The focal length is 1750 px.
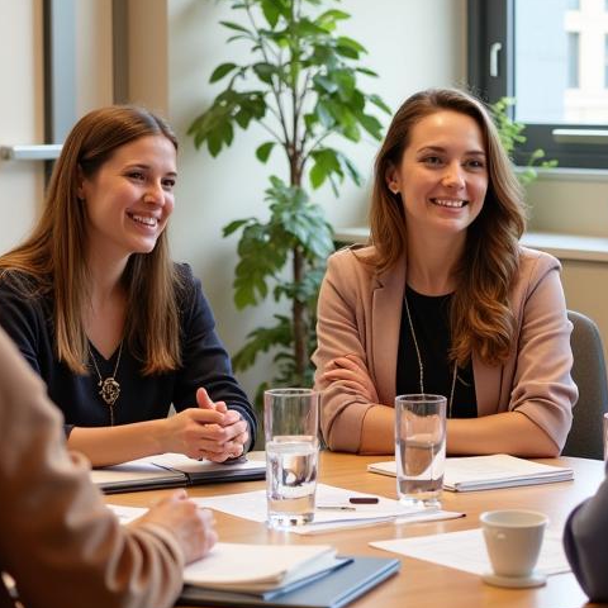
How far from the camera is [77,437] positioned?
261cm

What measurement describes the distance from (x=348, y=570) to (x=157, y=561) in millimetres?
276

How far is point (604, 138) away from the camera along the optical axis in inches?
206

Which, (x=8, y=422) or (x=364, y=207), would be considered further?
(x=364, y=207)

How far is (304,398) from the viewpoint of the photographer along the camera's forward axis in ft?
7.39

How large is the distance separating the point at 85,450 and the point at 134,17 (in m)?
2.50

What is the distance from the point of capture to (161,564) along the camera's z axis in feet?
5.93

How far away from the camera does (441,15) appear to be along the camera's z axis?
5.44 meters

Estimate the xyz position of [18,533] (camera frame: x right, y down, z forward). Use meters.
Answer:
(-0.26, 0.21, 1.60)

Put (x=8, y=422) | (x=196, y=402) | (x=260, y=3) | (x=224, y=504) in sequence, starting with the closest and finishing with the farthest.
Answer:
(x=8, y=422)
(x=224, y=504)
(x=196, y=402)
(x=260, y=3)

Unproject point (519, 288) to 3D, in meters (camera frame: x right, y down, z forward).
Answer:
(0.37, -0.03, 3.01)

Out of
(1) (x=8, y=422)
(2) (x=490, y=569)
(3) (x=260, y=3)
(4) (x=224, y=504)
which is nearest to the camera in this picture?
(1) (x=8, y=422)

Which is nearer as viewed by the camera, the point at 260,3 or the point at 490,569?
the point at 490,569

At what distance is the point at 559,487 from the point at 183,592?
0.85 metres

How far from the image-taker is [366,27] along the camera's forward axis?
523 cm

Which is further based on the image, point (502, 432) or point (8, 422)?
point (502, 432)

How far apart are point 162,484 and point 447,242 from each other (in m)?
0.80

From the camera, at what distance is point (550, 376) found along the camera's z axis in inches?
114

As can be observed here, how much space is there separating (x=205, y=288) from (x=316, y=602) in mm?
3181

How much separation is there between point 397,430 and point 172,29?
2.67 metres

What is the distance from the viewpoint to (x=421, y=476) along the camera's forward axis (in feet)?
7.76

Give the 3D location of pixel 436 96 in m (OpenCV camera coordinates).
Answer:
(0.24, -0.37, 3.14)

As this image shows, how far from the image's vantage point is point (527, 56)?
5469mm
